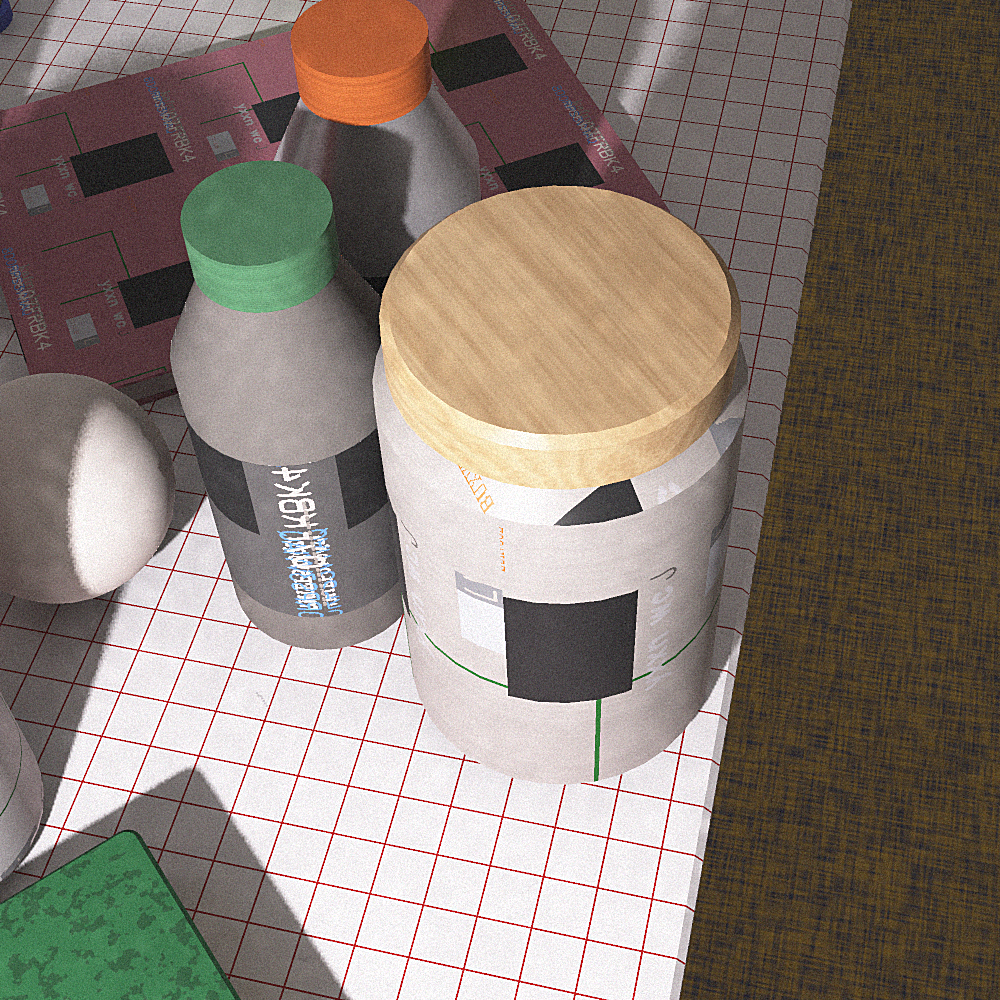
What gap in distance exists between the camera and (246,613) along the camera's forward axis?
16.32 inches

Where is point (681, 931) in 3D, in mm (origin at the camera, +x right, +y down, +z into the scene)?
(40, 95, 363)

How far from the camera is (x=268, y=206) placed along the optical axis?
326mm

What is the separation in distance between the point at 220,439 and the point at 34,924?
108 millimetres

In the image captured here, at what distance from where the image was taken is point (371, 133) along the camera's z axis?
363mm

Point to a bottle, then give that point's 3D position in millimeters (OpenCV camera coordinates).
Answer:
(286, 406), at (-44, -19, 338)

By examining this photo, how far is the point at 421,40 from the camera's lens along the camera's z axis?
356 millimetres

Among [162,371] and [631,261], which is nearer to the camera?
[631,261]

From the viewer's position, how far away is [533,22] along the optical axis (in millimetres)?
540

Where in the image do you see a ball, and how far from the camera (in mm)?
[78,488], 381 mm

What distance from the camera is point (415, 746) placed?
392 millimetres

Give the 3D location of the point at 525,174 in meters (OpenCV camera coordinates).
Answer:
(0.008, -0.098, 0.496)

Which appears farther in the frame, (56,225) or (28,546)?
(56,225)

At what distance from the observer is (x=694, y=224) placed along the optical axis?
496 millimetres

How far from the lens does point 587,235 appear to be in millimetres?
314

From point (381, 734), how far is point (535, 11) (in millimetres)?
280

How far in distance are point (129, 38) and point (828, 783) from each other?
0.782 meters

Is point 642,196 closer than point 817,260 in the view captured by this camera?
Yes

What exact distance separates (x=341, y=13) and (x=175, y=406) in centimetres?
13.7
